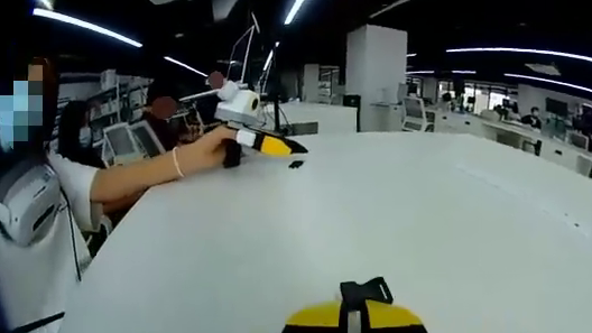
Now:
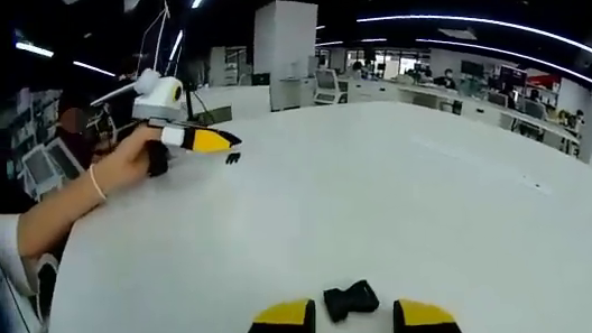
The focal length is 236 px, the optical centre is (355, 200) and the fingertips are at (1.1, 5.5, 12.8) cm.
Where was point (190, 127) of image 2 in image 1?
[262, 133]
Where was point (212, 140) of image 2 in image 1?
[276, 146]
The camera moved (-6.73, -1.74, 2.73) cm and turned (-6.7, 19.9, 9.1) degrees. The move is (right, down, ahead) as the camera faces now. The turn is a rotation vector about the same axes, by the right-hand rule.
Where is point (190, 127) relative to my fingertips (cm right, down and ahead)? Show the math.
Same point in image 1: (262, 133)
Lens distortion: too large to triangulate
Depth ≈ 21.7 cm
Right of the camera ≈ -19.5 cm
Down from the camera ≈ -8.7 cm
From the fingertips = (right, down, depth) - fingertips = (-19.5, -8.7, 21.7) - (1.1, 5.5, 12.8) = (-20.6, -14.2, 8.9) cm
Between the fingers? no
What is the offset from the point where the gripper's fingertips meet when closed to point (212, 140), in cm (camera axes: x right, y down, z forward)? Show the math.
Same point in image 1: (276, 146)
Lens distortion: too large to triangulate
Depth ≈ 23.4 cm
Right of the camera ≈ -16.9 cm
Down from the camera ≈ -7.1 cm
From the fingertips = (right, down, depth) - fingertips = (-16.9, -7.1, 23.4) - (1.1, 5.5, 12.8) = (-18.0, -12.6, 10.6) cm
Between the fingers? no
